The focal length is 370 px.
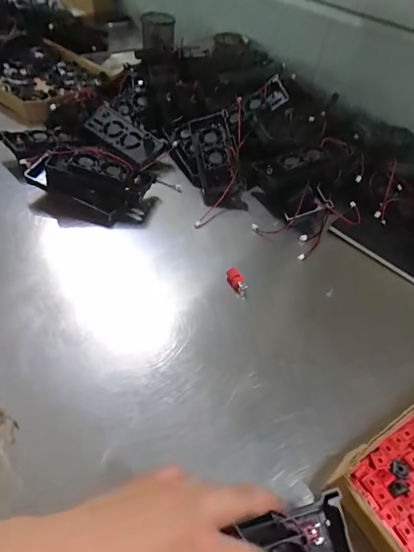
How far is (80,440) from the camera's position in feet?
1.087

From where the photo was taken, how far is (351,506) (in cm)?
29.2

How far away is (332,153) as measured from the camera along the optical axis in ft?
1.912

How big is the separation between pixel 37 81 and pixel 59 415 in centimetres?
74.2

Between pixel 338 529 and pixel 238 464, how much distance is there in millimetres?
90

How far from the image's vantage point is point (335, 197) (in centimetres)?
58.0

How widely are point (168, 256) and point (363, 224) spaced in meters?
0.310

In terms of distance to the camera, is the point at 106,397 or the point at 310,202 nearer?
the point at 106,397

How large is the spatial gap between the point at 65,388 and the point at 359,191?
1.644 ft

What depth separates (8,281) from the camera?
1.486ft

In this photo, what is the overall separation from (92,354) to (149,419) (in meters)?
0.090

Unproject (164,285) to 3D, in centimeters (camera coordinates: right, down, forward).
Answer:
(-5.2, 1.2, 45.6)

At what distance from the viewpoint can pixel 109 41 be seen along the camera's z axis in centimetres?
92.2

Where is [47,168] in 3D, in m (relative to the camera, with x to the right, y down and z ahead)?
(-0.223, -0.150, 0.519)

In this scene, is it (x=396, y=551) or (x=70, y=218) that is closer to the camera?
(x=396, y=551)

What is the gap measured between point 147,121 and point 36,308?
0.398 meters

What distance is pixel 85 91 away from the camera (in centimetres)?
68.7

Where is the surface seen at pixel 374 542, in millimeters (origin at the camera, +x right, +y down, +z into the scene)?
(127, 201, 281)

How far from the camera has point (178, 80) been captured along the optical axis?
0.651 metres

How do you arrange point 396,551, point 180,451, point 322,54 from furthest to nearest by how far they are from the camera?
1. point 322,54
2. point 180,451
3. point 396,551

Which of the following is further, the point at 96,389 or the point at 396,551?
the point at 96,389

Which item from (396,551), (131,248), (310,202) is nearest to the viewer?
(396,551)

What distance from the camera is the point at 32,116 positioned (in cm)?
70.5
